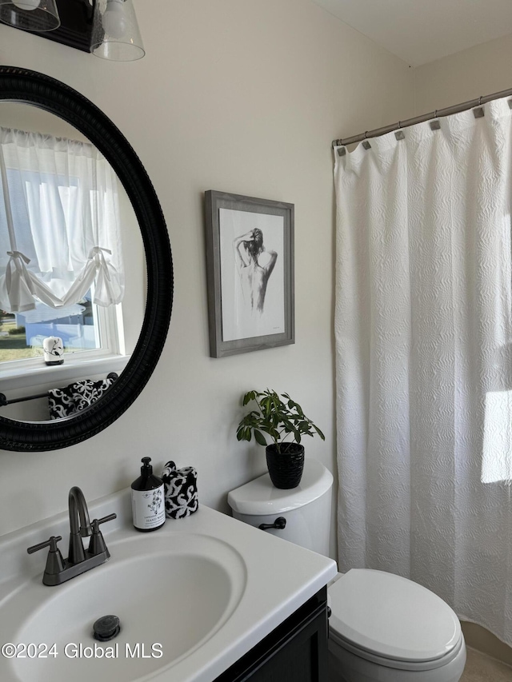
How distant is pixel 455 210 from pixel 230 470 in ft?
3.78

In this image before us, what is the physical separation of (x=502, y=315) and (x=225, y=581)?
119cm

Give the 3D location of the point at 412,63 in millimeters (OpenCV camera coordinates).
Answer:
(716, -1270, 2279)

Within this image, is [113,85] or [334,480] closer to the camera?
[113,85]

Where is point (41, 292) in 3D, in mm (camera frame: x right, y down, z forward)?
(-472, -107, 1094)

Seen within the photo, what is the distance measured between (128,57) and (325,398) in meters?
1.36

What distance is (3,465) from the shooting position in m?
1.08

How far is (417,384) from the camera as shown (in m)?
1.84

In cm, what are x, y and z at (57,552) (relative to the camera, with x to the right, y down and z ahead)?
(-42, 45, 106)

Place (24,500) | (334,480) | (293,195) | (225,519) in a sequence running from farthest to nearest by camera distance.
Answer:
(334,480)
(293,195)
(225,519)
(24,500)

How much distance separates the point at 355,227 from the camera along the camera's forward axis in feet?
6.36

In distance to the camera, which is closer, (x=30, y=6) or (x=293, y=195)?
(x=30, y=6)

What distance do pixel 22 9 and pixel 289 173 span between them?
3.19ft

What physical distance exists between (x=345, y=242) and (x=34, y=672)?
5.28 ft

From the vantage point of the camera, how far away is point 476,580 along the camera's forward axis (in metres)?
1.80

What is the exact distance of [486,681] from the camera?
179cm

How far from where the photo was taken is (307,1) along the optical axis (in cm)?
176

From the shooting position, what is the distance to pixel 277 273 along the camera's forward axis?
5.57ft

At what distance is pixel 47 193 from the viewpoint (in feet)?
3.58

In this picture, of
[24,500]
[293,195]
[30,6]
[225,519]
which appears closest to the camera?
[30,6]

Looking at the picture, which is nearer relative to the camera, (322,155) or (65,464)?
(65,464)

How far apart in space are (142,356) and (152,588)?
1.81 feet

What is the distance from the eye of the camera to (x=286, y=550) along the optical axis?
1150 mm
